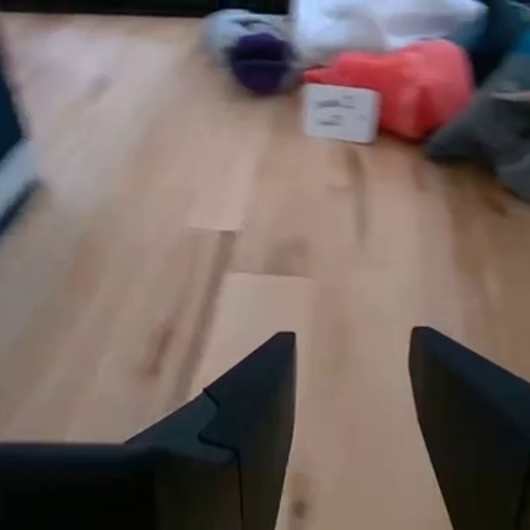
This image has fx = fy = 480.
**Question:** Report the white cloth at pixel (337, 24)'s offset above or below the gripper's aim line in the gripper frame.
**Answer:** 10.8 cm up

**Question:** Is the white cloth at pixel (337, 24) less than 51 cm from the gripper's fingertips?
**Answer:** yes

